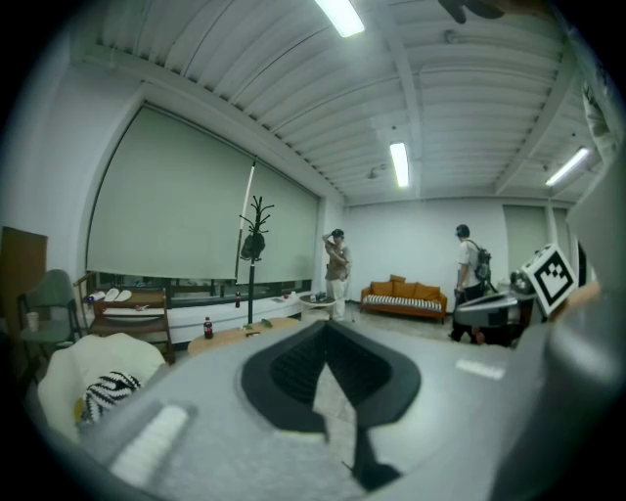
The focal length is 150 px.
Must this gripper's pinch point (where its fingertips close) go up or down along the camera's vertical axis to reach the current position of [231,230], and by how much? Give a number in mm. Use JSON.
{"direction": "up", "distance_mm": 244}

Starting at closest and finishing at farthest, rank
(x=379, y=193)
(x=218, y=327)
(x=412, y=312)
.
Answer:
(x=218, y=327)
(x=412, y=312)
(x=379, y=193)

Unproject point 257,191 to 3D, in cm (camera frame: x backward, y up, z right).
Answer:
(-200.2, 79.6, -91.6)

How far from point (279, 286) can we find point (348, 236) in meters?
2.208

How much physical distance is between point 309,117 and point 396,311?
3.421m

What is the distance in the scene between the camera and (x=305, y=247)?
2929 mm

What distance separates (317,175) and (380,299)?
9.196 feet

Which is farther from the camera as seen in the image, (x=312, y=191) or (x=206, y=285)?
(x=312, y=191)

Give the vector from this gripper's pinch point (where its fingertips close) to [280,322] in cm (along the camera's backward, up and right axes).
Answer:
(-116.7, -67.6, -38.5)

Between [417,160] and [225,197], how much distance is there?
113.38 inches

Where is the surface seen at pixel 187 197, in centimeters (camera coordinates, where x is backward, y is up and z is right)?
(-123.9, 52.4, -143.9)

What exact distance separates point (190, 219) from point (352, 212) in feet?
11.432

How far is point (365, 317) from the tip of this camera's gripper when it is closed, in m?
2.957

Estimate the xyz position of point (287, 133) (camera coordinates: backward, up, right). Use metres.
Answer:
(-1.842, 1.648, -0.487)

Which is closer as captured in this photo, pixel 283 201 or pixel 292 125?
pixel 292 125

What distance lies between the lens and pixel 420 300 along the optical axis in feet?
7.975

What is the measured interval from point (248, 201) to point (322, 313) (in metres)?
2.060

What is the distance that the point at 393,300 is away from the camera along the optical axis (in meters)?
2.604

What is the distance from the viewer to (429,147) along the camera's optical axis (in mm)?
1662

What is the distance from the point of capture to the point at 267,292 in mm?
2404

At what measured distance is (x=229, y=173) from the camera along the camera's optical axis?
1626mm

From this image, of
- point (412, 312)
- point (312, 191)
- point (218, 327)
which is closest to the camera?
point (218, 327)

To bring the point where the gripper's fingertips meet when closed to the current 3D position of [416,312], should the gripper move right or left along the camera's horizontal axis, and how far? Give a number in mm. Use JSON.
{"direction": "right", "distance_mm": 1718}

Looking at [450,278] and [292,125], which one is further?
[450,278]

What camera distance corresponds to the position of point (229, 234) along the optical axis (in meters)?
1.686

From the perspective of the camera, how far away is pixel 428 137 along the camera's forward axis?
149.5 cm

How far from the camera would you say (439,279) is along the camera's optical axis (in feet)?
8.516
